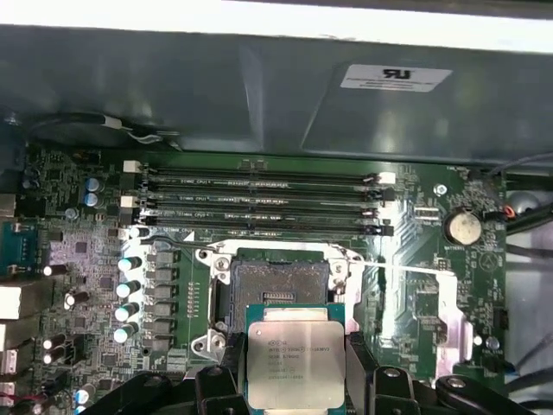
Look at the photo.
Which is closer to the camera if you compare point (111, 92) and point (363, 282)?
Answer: point (111, 92)
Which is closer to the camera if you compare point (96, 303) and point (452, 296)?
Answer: point (452, 296)
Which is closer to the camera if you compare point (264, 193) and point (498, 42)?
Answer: point (498, 42)
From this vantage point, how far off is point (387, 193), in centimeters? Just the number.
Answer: 20.3
